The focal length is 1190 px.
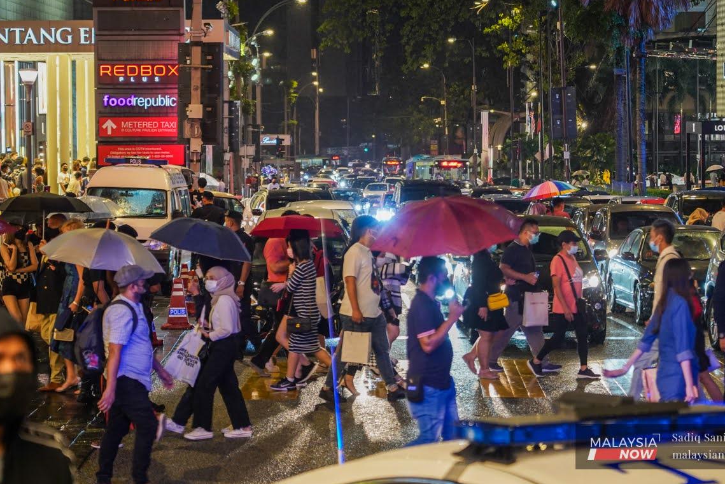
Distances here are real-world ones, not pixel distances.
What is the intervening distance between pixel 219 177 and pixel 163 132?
15.1 metres

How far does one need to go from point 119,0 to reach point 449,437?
34.6m

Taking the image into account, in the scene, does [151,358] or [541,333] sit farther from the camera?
[541,333]

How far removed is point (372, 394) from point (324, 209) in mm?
8233

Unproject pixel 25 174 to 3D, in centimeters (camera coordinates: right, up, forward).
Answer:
(-1001, 201, 3551)

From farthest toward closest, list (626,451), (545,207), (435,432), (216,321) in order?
(545,207) > (216,321) > (435,432) > (626,451)

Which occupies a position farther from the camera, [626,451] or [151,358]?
[151,358]

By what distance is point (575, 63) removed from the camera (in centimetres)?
5355

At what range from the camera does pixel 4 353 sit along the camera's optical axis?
2.84m

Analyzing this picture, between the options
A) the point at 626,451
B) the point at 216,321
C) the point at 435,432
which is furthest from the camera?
the point at 216,321

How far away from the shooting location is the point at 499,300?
12.3 meters

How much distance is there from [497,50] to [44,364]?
49022 mm

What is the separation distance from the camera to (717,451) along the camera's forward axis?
3789 millimetres

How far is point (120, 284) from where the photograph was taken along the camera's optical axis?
26.7 feet

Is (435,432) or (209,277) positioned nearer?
(435,432)

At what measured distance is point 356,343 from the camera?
1103 centimetres

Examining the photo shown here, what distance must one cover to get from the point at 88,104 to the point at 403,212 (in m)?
49.1

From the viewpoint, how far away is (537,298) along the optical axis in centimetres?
1303

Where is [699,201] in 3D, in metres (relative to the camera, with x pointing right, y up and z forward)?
(6.97, 0.84, 24.68)

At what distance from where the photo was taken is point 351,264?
36.3ft

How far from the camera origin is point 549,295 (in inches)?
604

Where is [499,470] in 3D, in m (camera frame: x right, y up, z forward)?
(0.41, -0.69, 3.58)

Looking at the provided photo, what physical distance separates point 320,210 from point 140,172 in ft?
16.8
